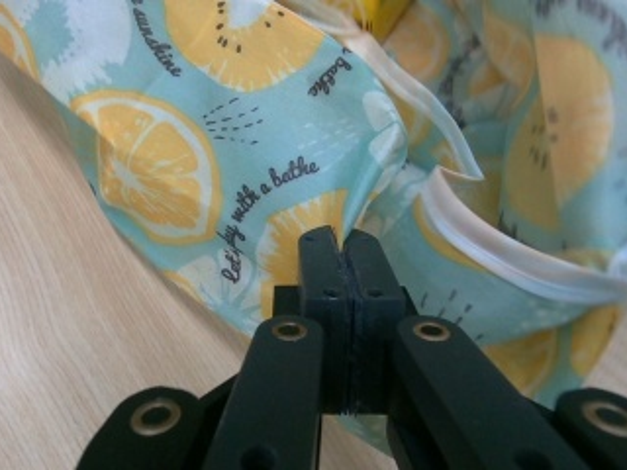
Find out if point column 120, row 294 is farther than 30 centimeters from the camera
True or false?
False

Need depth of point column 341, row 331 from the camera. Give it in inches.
3 inches, roughly.

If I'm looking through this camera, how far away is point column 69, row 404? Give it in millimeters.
Point column 69, row 404 sits about 129 millimeters away.

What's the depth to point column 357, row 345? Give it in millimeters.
It's roughly 81 millimeters from the lens.

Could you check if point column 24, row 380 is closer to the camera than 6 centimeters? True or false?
False

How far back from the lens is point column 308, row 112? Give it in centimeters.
12 centimeters, roughly.

